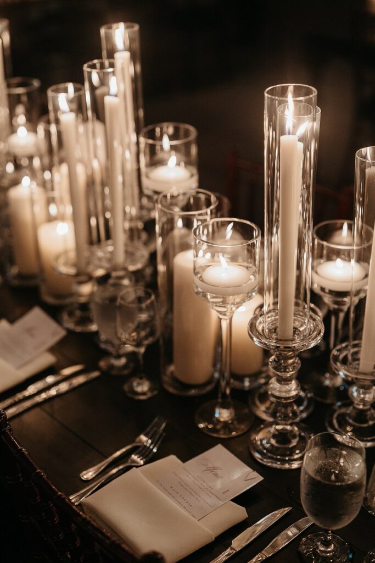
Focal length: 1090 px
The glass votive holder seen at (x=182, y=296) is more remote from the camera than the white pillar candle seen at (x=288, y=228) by 0.21 meters.
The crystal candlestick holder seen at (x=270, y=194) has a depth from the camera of 1.34 meters.
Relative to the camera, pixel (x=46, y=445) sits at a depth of 1.46 meters.
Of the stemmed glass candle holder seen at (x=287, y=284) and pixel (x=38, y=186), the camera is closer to the stemmed glass candle holder seen at (x=287, y=284).
